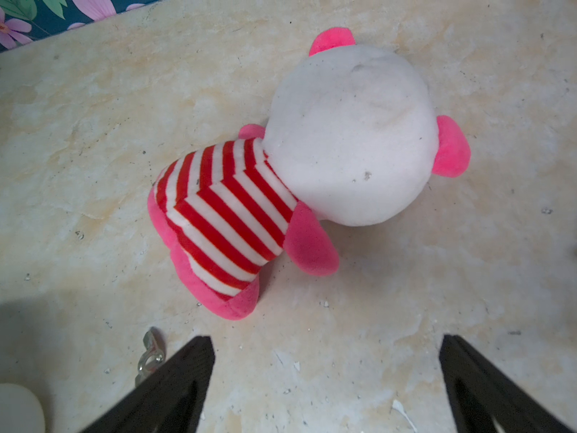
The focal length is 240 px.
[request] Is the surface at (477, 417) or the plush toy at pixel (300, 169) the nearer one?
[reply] The surface at (477, 417), I think.
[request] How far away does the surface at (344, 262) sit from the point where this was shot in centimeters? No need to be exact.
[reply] Maybe 18 centimeters.
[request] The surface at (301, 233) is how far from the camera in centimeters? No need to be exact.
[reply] 15 centimeters or so.
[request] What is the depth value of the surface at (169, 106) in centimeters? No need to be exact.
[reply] 26 centimeters or so.
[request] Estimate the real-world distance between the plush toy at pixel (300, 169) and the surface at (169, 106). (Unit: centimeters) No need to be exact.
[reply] I'd say 20 centimeters.
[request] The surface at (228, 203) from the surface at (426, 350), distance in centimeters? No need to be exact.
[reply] Just about 15 centimeters.
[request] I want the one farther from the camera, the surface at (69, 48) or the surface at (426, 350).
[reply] The surface at (69, 48) is further.
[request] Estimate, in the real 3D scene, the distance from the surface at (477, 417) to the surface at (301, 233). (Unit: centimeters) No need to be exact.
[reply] My estimate is 10 centimeters.
